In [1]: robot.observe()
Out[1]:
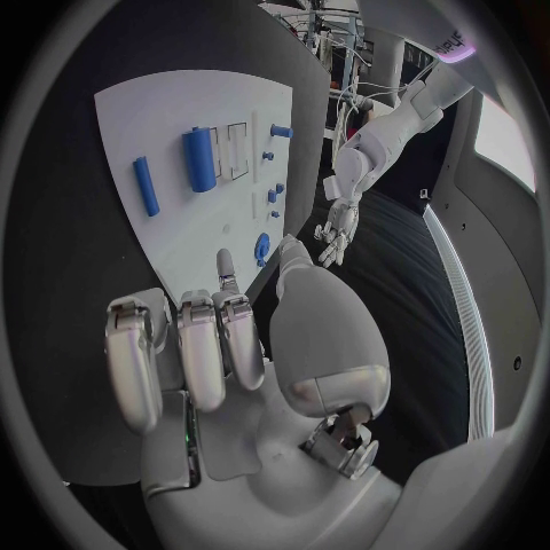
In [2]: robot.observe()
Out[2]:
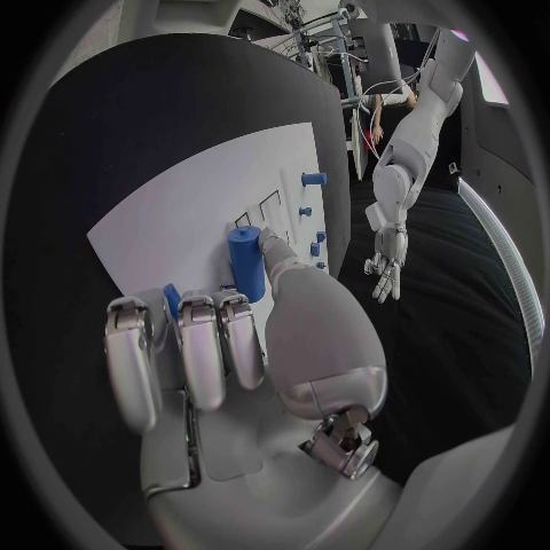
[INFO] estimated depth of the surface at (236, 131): 15 centimetres
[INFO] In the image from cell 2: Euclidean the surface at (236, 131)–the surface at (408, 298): 114 centimetres
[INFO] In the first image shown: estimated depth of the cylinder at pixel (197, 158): 14 centimetres
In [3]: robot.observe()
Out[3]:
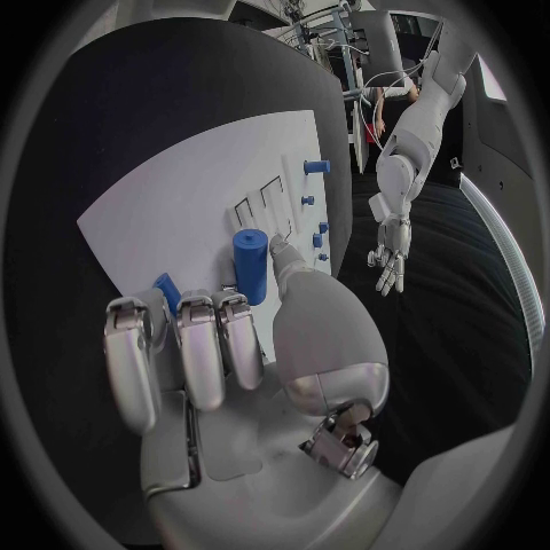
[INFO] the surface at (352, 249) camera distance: 124 centimetres
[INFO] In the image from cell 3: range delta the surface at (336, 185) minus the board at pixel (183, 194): 31 centimetres
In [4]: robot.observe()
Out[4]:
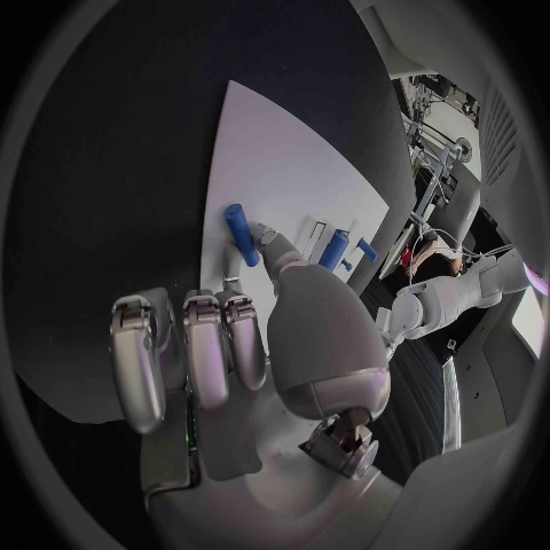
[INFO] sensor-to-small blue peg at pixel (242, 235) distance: 12 centimetres
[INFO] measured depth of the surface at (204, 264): 13 centimetres
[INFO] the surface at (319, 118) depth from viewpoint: 11 centimetres
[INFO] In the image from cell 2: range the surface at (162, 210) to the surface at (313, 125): 36 centimetres
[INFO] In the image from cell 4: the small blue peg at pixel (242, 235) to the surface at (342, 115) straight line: 14 centimetres
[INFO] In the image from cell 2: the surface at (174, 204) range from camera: 11 centimetres
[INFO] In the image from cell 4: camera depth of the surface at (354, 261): 34 centimetres
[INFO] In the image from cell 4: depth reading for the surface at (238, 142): 9 centimetres
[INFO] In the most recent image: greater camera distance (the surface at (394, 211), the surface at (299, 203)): The surface at (394, 211)
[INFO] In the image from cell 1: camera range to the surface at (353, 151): 30 centimetres
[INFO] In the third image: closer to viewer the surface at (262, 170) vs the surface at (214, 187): The surface at (214, 187)
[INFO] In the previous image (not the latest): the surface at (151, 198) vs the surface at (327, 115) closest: The surface at (151, 198)
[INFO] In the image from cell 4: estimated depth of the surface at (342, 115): 11 centimetres
